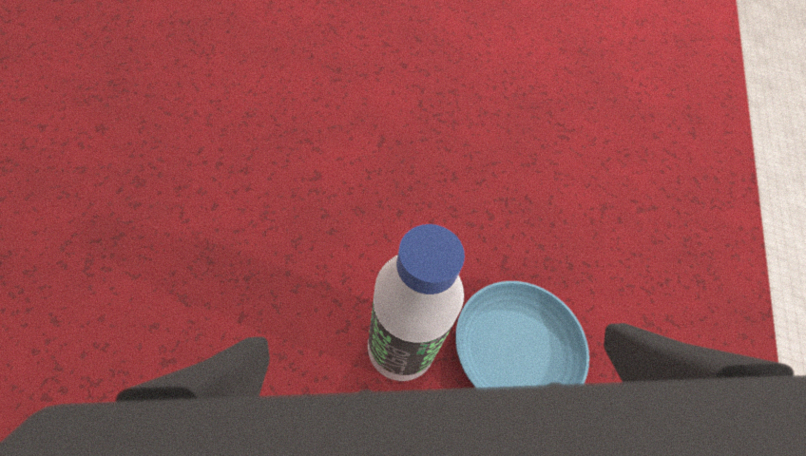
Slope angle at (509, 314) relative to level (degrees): 0 deg
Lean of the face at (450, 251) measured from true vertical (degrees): 90 deg
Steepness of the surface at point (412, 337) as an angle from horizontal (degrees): 89 deg
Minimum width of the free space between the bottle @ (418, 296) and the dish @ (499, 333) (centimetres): 1.2 cm
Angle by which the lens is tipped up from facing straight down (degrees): 32 deg
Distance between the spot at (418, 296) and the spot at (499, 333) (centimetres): 14.2 cm
